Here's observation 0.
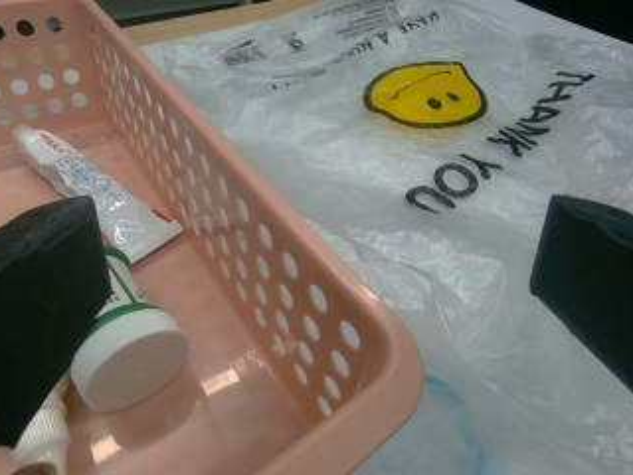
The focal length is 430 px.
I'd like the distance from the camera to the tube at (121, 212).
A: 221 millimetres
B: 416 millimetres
A
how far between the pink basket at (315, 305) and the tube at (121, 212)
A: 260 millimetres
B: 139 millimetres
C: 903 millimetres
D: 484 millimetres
B
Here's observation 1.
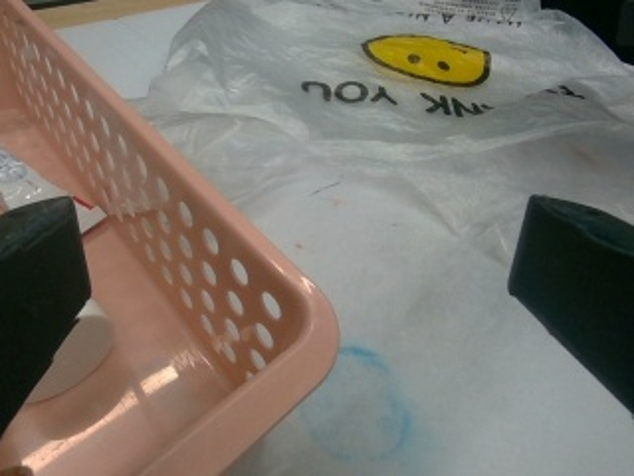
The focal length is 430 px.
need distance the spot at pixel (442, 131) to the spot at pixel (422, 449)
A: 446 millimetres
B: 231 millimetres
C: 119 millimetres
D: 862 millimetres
B
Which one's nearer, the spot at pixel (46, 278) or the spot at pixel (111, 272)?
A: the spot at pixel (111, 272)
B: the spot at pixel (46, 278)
B
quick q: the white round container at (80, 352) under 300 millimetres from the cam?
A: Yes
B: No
A
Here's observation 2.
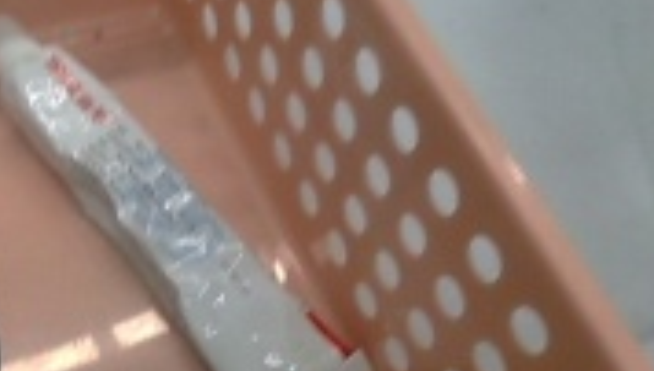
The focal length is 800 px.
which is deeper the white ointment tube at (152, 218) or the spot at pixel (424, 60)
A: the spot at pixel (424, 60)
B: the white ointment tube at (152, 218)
B
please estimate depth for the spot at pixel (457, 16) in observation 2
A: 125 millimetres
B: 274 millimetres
B
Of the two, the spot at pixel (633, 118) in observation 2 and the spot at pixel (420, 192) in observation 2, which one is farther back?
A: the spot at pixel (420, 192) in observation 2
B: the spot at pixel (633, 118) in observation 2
B
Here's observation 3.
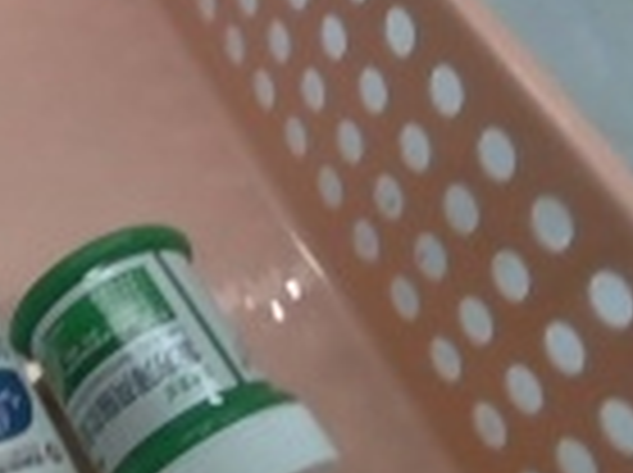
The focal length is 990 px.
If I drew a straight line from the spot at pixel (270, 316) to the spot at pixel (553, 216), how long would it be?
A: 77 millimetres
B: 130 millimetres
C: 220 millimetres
A
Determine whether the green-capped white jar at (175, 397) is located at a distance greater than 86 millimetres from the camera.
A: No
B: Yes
B
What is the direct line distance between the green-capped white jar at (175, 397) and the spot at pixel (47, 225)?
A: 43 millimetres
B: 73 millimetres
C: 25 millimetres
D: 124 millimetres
B
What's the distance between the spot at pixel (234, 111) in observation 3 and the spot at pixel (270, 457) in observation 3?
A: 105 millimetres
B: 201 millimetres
A
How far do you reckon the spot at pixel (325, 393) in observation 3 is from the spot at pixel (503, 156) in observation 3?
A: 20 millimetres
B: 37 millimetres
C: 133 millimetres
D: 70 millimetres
D
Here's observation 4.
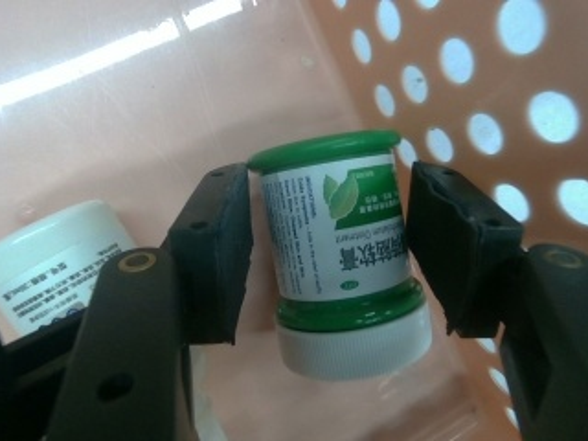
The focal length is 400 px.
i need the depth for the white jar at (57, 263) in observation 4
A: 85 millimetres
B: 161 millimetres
A
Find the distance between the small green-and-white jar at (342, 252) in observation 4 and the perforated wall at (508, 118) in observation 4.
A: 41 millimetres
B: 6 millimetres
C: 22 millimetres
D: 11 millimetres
A
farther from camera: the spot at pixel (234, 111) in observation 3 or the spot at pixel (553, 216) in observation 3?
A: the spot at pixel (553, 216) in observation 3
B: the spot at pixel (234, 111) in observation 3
B
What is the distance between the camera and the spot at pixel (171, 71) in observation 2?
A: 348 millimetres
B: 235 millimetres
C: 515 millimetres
B
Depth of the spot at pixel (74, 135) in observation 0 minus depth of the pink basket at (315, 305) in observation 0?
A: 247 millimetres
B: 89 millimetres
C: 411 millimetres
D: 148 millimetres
D
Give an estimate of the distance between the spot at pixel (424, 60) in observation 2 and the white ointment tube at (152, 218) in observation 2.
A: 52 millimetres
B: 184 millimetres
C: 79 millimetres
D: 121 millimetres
C
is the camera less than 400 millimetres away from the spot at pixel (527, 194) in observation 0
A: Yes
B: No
A
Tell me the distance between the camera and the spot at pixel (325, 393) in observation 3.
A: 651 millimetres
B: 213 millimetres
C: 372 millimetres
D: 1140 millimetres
B
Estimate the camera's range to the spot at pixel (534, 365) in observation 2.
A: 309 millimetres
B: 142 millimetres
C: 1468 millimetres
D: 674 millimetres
B
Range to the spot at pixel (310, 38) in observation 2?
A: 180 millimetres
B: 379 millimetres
A
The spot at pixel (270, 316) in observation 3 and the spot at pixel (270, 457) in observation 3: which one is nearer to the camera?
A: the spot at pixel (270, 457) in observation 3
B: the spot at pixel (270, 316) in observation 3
A
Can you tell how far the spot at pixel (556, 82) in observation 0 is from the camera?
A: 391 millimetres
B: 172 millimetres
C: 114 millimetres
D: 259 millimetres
A
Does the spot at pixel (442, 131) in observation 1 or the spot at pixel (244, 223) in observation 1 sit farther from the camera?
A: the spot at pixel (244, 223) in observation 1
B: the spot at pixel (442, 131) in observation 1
B
